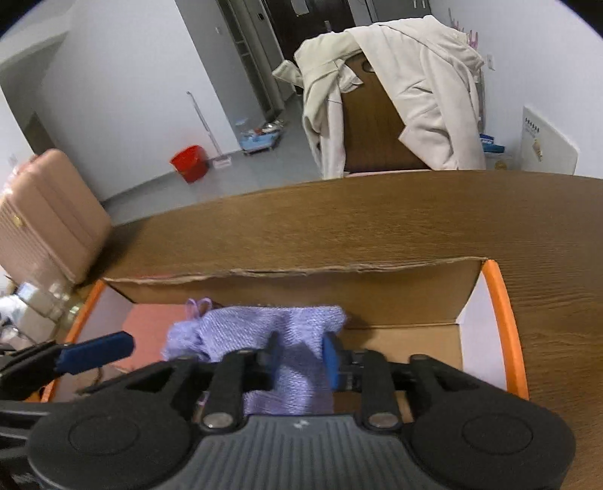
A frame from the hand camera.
From where the picture was taken, the spot at pixel [276, 309] is about 178 mm away.
From the camera, the spot at pixel [281, 43] is more distant than the spot at pixel [524, 140] by 2369 mm.
Seen from the camera, the spot at pixel [502, 222] lies further off than the spot at pixel [504, 336] by about 122 mm.
For the spot at pixel [481, 265] versus the spot at pixel [340, 74], closer to the camera is the spot at pixel [481, 265].
Going straight from the spot at pixel [502, 222] to the spot at pixel [524, 140] covers 1100 mm.
